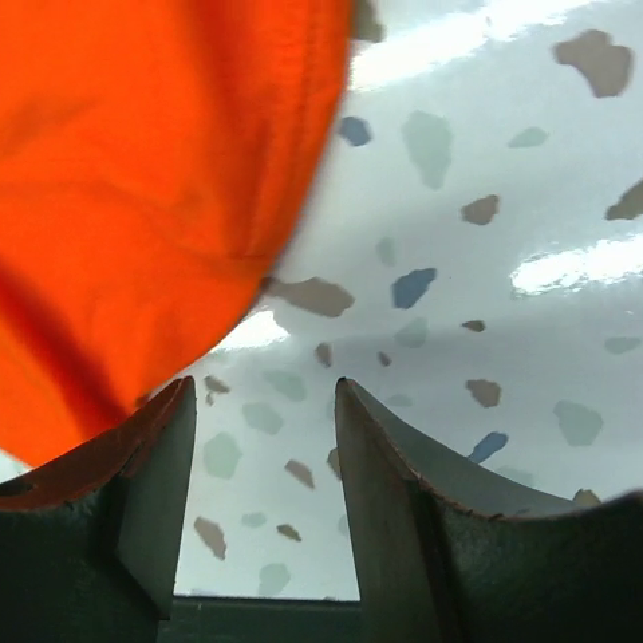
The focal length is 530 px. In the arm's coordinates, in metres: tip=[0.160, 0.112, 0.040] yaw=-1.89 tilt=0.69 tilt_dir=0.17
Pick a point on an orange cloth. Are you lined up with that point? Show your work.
Orange cloth: pixel (68, 181)
Spot straight below the gripper: (300, 356)
Gap right in the image ≈ -0.082 m
Gap up in the image ≈ 0.057 m
Image right, in the arm's axes = (cos(yaw), sin(yaw)) = (cos(-1.89), sin(-1.89)) = (-0.314, -0.949)
Image up, in the arm's axes = (-sin(yaw), cos(yaw)) = (0.949, -0.314)
Move = gap right × image right + gap up × image up = -0.082 × (-0.314, -0.949) + 0.057 × (0.949, -0.314) = (0.080, 0.060) m
Goal = tip + move = (0.160, 0.112) + (0.080, 0.060) = (0.240, 0.172) m
Length of the move = √(0.080² + 0.060²) = 0.100 m
Lined up (within 0.02 m)? 0.100 ≥ 0.02, so no
